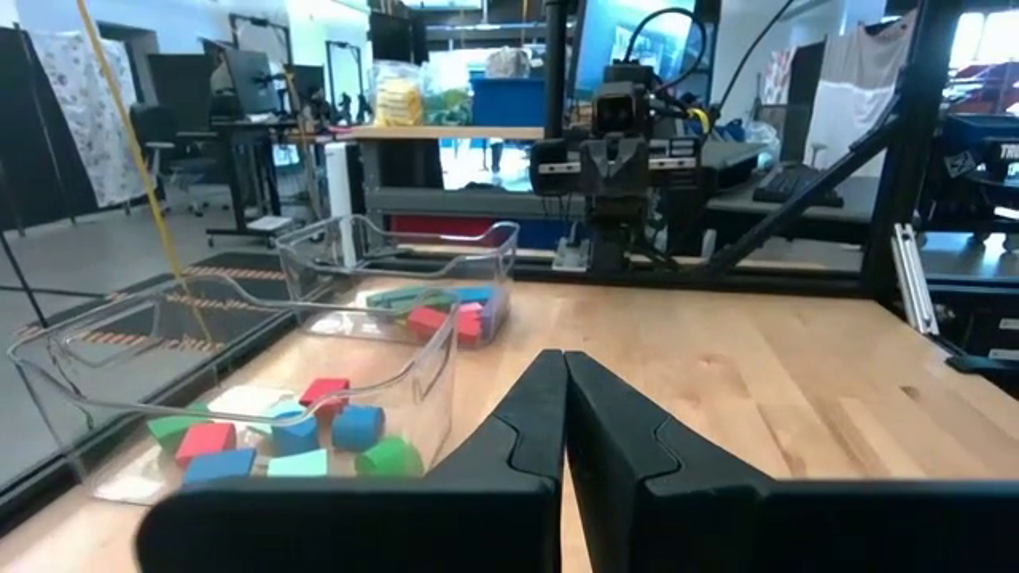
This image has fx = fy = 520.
Q: I'm wondering whether the small blue block at x=359, y=424 is less wide than 0.6 inches.
A: No.
Q: Which object, the small blue block at x=359, y=424 or the black frame post at x=925, y=77, has more distance to the camera?
A: The black frame post.
